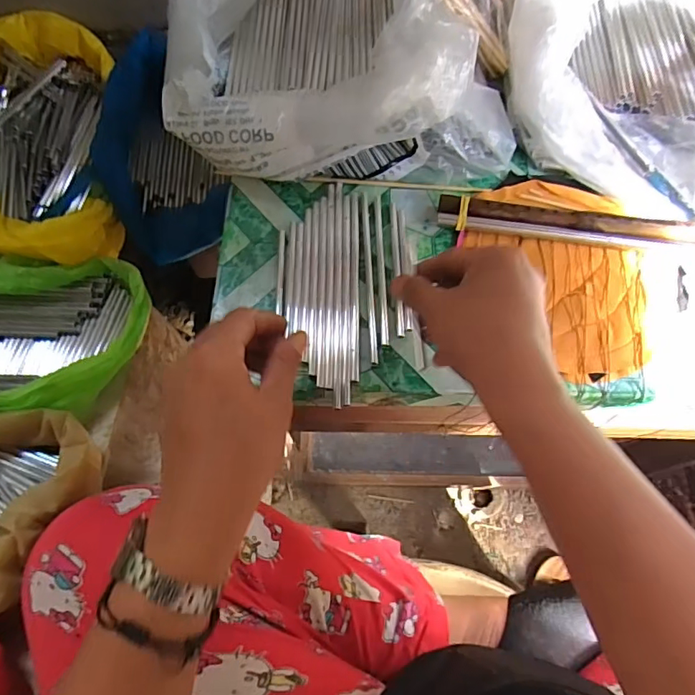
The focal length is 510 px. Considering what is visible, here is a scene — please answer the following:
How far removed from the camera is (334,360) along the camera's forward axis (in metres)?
0.383

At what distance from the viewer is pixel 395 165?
0.444 meters

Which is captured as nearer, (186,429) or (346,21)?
(186,429)

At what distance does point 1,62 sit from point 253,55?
1.213ft

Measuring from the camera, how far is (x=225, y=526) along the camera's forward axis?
0.811 feet

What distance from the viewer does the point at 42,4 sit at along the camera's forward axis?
1.988 ft

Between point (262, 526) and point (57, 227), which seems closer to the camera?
point (262, 526)

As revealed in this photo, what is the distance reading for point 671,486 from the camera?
924mm

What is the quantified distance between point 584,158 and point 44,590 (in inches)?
21.30

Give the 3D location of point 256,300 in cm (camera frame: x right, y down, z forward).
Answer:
(-7.3, -3.8, 40.6)

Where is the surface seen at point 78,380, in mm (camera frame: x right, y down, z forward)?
(-261, 32, 491)

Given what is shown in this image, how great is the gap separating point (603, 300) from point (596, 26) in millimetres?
276

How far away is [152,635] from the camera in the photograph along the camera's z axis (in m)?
0.238

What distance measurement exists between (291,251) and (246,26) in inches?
9.72

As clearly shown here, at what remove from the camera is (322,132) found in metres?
0.407

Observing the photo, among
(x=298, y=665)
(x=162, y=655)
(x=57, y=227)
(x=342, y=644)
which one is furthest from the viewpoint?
(x=57, y=227)

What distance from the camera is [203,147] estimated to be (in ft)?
1.379

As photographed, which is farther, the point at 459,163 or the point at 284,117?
the point at 459,163

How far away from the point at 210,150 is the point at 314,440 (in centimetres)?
57.4

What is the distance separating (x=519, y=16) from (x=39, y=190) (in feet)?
1.776

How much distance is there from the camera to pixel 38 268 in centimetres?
53.2

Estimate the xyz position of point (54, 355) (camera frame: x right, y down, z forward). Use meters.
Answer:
(-0.314, 0.009, 0.542)

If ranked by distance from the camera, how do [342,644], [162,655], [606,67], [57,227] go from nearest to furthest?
[162,655], [342,644], [606,67], [57,227]
